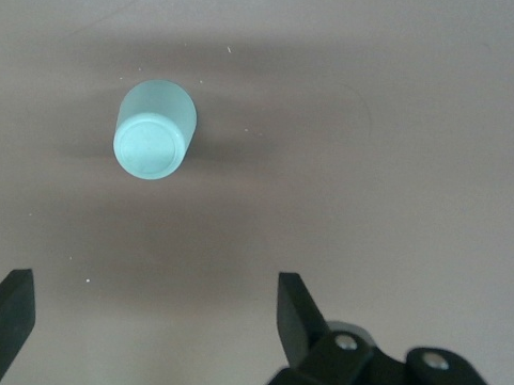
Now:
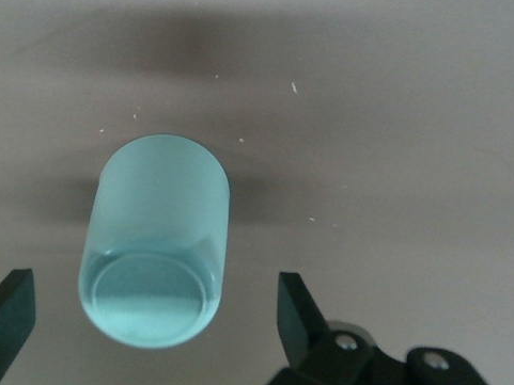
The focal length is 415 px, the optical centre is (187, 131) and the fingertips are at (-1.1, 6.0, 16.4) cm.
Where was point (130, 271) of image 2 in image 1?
[140, 132]
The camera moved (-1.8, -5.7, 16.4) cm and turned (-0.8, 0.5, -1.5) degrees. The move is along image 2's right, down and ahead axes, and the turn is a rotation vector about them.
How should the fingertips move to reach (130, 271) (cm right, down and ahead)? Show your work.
In image 1: (140, 132)
Lens distortion: small
Without the rotation = (140, 132) rotated by (0.8, -0.5, 1.5) degrees = (136, 125)
Disparity in y = 125 - 271 = -146 px
Pixels from centre = 125 - 131 = -6 px
Depth = (focal length × move down - pixels from centre × move ahead) / disparity = (415 × (-5.7) - (-6) × 16.4) / (-146) = (-2365.5 - (-98.4)) / (-146) = -2267.1 / (-146) = 15.5 cm
Right of the camera = (x - centre x) × depth / focal length = (130 - 187) × 15.5 / 415 = -2.1 cm
Down from the camera = (y - centre y) × depth / focal length = (271 - 131) × 15.5 / 415 = 5.2 cm
Offset = (right, down, depth) - fingertips = (-2.1, 5.2, 15.5) - (-1.1, 6.0, 16.4) = (-1.0, -0.8, -0.9) cm
Between the fingers? yes
